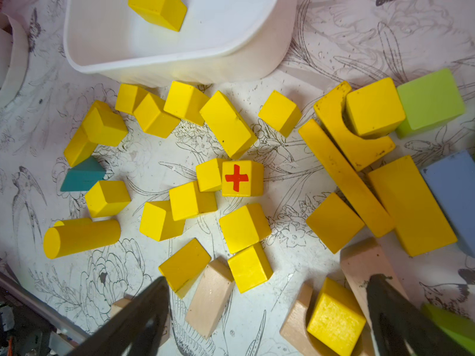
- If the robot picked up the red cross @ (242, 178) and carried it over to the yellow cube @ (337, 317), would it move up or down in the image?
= down
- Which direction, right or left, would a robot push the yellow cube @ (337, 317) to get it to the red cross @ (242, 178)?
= left
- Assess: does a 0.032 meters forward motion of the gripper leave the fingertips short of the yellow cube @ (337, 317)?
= No.
